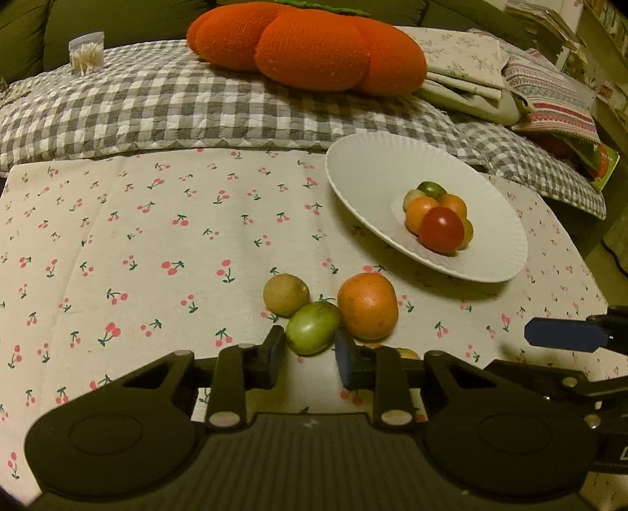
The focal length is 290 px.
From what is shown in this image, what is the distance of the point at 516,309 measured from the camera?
221 millimetres

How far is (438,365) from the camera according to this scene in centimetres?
8.8

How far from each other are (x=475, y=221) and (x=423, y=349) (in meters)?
0.167

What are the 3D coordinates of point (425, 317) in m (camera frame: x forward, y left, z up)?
(0.201, -0.084, -0.038)

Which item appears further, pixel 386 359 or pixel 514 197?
pixel 514 197

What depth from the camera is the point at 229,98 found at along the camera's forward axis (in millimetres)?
283

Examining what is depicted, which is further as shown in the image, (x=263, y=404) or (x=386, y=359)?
(x=263, y=404)

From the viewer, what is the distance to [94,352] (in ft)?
0.461

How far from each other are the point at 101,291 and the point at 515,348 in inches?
12.71

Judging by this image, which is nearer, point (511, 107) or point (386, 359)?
point (386, 359)

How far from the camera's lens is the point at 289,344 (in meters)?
0.165

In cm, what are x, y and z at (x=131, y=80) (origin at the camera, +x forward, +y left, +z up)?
(26.2, 22.4, 23.1)

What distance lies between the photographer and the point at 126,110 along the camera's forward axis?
249mm

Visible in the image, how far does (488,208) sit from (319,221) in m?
0.191

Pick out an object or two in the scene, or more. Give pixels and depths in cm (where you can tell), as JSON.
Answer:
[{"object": "brownish fruit", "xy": [286, 295], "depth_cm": 17.1}, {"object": "toothpick holder", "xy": [86, 54]}, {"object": "grey checked blanket", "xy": [157, 105], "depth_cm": 25.9}, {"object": "white ribbed plate", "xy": [360, 177], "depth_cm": 26.5}, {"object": "red tomato", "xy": [441, 229], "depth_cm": 20.5}, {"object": "green tomato", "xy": [312, 327], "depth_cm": 15.9}]

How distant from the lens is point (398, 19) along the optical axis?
1.867ft

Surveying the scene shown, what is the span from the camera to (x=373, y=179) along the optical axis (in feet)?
0.911

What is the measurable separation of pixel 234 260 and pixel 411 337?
5.34 inches
